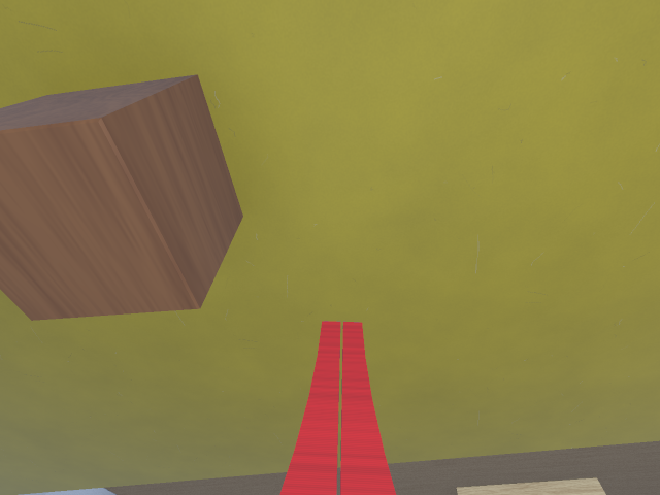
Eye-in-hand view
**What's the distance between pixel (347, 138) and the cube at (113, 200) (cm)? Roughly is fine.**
8 centimeters

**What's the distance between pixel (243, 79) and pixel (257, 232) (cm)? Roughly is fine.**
6 centimeters

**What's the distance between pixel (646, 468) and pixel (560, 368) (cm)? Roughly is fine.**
247 centimeters

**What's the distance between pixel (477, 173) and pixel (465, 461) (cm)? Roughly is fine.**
212 centimeters

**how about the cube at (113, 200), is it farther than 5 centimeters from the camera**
yes

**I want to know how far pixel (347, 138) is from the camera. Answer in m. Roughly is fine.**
0.12 meters

